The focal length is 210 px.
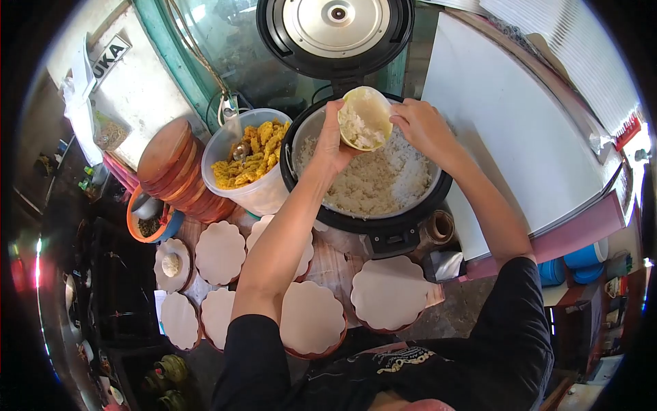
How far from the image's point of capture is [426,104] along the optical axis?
0.853 ft

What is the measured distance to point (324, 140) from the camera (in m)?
0.307

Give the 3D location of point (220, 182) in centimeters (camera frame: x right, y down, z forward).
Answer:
(-32.6, -7.9, 53.5)

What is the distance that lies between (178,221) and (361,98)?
34.15 inches

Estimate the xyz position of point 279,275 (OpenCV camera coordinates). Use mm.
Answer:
(-76, 90, 273)

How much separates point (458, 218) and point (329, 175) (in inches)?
16.70

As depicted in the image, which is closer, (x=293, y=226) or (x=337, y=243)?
(x=293, y=226)

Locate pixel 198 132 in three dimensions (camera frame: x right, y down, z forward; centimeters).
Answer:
(-49.8, -28.2, 61.8)

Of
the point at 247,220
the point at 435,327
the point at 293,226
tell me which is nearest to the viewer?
the point at 293,226

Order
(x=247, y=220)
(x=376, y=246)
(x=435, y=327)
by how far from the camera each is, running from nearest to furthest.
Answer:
1. (x=376, y=246)
2. (x=247, y=220)
3. (x=435, y=327)

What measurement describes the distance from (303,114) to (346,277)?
498 mm

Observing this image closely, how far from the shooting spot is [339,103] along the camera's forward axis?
298 mm

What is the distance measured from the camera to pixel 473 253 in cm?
49.4

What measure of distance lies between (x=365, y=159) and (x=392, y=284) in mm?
387

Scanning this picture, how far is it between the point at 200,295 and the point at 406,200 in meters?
0.801

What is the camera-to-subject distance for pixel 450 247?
0.555 metres

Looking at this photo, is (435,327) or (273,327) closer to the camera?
(273,327)

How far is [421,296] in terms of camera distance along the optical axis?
0.579 meters

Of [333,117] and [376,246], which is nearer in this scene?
[333,117]

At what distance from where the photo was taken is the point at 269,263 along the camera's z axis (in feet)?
0.869

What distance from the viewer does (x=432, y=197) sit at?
370 mm

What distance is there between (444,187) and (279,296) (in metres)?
0.355

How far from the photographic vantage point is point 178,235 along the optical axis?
0.757 metres
